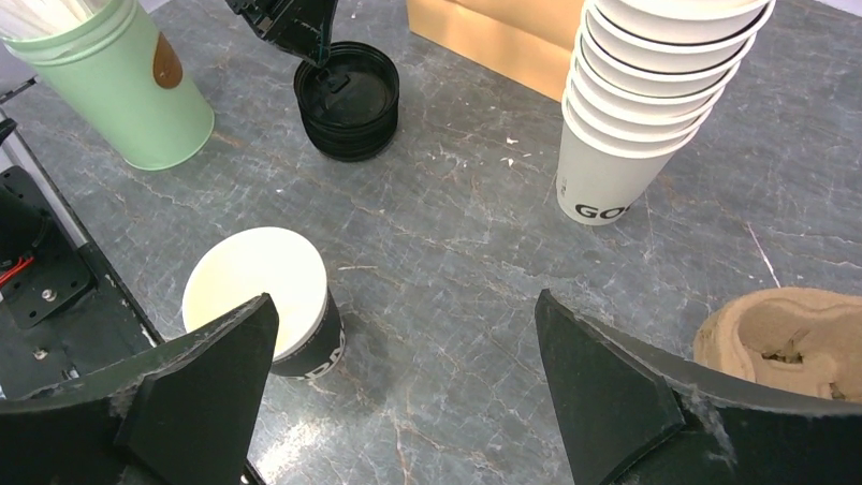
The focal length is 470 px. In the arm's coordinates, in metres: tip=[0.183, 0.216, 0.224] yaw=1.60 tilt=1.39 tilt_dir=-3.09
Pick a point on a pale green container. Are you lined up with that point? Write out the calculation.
Pale green container: at (91, 60)
Going straight down, the gripper lands at: (440, 417)
Error right in the image ≈ -0.265 m
Error up in the image ≈ 0.257 m
Image right, in the arm's axes = (cos(yaw), sin(yaw)) = (cos(1.60), sin(1.60)) = (-0.029, 1.000)
Image up, in the arm's axes = (-sin(yaw), cos(yaw)) = (-1.000, -0.029)
Move = error right × image right + error up × image up = -0.265 × (-0.029, 1.000) + 0.257 × (-1.000, -0.029) = (-0.249, -0.272) m
Target = tip + move = (0.183, 0.216) + (-0.249, -0.272) = (-0.066, -0.056) m
Distance to move = √((-0.249)² + (-0.272)²) = 0.369 m
Lined up (within 0.02 m)? 0.369 ≥ 0.02, so no
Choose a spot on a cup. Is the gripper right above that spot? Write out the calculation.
Cup: at (265, 261)
Going straight down, the gripper lands at: (440, 417)
Error right in the image ≈ -0.102 m
Error up in the image ≈ 0.078 m
Image right, in the arm's axes = (cos(yaw), sin(yaw)) = (cos(1.60), sin(1.60)) = (-0.029, 1.000)
Image up, in the arm's axes = (-sin(yaw), cos(yaw)) = (-1.000, -0.029)
Move = error right × image right + error up × image up = -0.102 × (-0.029, 1.000) + 0.078 × (-1.000, -0.029) = (-0.075, -0.104) m
Target = tip + move = (0.183, 0.216) + (-0.075, -0.104) = (0.108, 0.112) m
Distance to move = √((-0.075)² + (-0.104)²) = 0.128 m
Lined up (within 0.02 m)? 0.128 ≥ 0.02, so no
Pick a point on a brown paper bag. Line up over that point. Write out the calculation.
Brown paper bag: at (508, 30)
Going straight down, the gripper lands at: (440, 417)
Error right in the image ≈ 0.079 m
Error up in the image ≈ 0.340 m
Image right, in the arm's axes = (cos(yaw), sin(yaw)) = (cos(1.60), sin(1.60)) = (-0.029, 1.000)
Image up, in the arm's axes = (-sin(yaw), cos(yaw)) = (-1.000, -0.029)
Move = error right × image right + error up × image up = 0.079 × (-0.029, 1.000) + 0.340 × (-1.000, -0.029) = (-0.342, 0.069) m
Target = tip + move = (0.183, 0.216) + (-0.342, 0.069) = (-0.159, 0.285) m
Distance to move = √((-0.342)² + 0.069²) = 0.349 m
Lined up before moving (within 0.02 m)? 0.349 ≥ 0.02, so no
